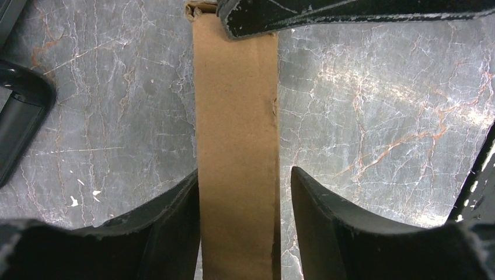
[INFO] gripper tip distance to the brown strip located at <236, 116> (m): 0.063
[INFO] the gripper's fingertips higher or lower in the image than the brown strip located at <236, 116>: lower
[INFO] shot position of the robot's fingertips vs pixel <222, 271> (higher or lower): higher
